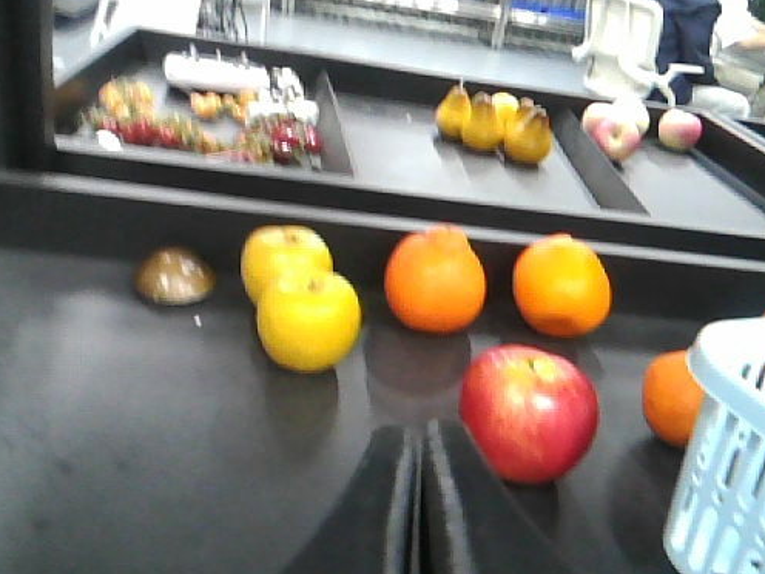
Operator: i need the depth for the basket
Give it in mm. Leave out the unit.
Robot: 447
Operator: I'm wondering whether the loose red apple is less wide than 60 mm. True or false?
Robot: False
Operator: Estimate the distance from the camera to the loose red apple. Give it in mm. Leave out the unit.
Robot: 554
